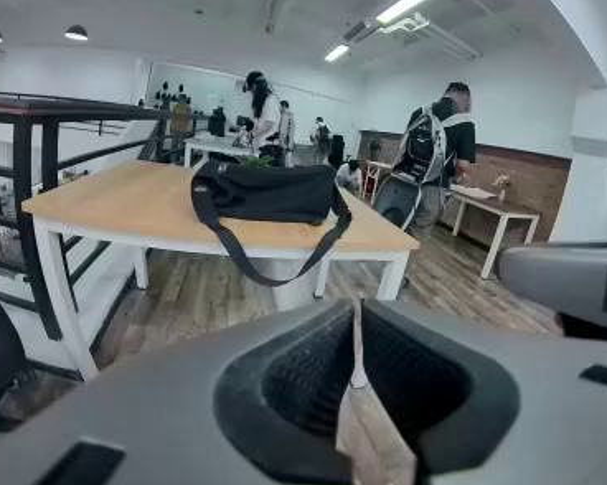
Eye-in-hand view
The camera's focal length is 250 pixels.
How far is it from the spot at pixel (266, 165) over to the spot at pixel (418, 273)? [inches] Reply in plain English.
The distance from the spot at pixel (266, 165) to the spot at pixel (418, 273) is 71.4 inches.
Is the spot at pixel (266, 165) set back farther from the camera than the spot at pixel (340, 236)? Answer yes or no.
yes
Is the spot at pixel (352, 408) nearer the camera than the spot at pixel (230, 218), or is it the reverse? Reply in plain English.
Out of the spot at pixel (352, 408) and the spot at pixel (230, 218), closest to the camera is the spot at pixel (230, 218).
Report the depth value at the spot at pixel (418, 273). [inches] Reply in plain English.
The distance from the camera to the spot at pixel (418, 273) comes out to 87.2 inches.
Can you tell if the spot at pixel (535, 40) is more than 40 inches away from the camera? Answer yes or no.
yes
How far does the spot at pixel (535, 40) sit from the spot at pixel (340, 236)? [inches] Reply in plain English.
The actual distance between the spot at pixel (340, 236) and the spot at pixel (535, 40) is close to 143.5 inches.
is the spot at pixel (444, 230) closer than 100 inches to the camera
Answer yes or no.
no
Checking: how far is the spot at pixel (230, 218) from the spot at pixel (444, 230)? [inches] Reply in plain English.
The actual distance between the spot at pixel (230, 218) and the spot at pixel (444, 230) is close to 141.0 inches.
